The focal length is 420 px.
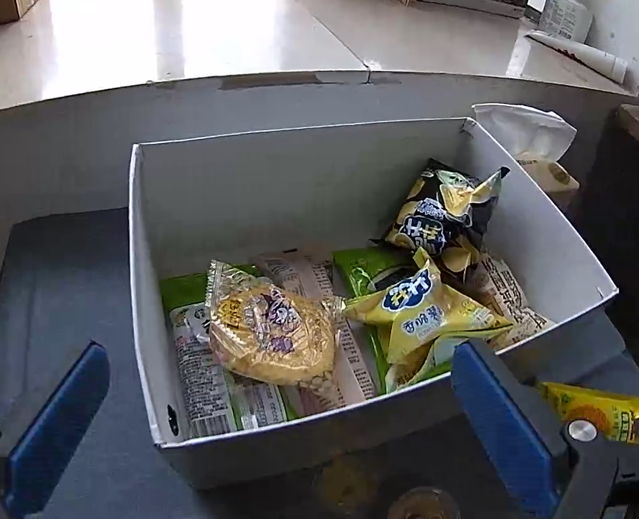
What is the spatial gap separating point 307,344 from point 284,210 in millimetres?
129

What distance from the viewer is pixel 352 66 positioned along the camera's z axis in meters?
0.363

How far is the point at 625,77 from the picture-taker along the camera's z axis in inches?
20.92

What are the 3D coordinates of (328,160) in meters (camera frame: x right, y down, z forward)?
(0.008, -0.078, 0.324)

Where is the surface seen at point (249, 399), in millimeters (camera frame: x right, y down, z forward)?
(-45, 94, 261)

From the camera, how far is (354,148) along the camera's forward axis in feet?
1.065

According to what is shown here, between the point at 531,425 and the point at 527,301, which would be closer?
the point at 531,425

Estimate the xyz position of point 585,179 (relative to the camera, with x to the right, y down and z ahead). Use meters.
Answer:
(0.496, -0.135, 0.643)

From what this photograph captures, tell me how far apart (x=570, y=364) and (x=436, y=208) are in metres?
0.201

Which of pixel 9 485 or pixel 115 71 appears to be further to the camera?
pixel 115 71

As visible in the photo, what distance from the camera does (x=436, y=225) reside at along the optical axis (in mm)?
313

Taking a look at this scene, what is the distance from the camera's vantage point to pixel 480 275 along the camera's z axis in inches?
12.14

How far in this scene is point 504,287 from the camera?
0.981 feet

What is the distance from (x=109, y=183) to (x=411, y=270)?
0.963ft

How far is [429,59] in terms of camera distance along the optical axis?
0.411 meters

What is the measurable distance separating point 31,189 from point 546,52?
2.450 feet

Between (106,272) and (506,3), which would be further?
(506,3)

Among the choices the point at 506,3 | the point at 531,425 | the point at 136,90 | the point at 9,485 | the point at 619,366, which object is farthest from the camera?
the point at 506,3

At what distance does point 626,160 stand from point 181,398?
0.863 metres

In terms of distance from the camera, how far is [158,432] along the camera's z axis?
0.473 feet

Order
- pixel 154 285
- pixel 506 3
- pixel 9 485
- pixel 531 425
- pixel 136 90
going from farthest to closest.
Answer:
pixel 506 3
pixel 136 90
pixel 154 285
pixel 531 425
pixel 9 485

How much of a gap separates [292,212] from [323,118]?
0.106 metres

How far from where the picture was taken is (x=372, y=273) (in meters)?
0.345
